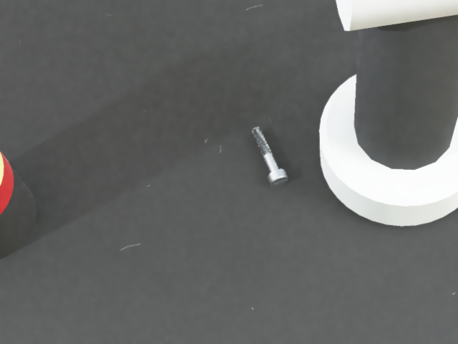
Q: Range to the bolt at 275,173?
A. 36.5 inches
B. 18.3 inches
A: B
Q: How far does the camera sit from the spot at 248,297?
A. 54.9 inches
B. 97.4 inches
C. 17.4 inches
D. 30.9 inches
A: C
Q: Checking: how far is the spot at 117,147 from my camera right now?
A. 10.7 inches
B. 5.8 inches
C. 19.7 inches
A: C
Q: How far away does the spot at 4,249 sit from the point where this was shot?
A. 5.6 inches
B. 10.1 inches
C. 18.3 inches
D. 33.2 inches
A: C
